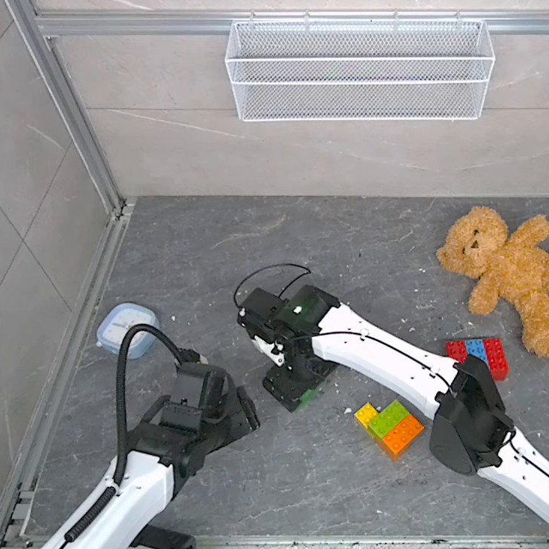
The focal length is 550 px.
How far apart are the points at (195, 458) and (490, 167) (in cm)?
86.5
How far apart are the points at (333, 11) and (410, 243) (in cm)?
48.1
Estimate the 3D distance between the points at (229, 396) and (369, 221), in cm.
53.3
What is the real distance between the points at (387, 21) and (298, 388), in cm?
60.9
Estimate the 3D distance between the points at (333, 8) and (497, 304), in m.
0.609
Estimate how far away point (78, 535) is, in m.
0.473
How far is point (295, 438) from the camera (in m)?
0.888
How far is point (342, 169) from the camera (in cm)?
119.7
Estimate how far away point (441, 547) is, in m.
0.807
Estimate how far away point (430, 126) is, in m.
1.116
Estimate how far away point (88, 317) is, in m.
1.063
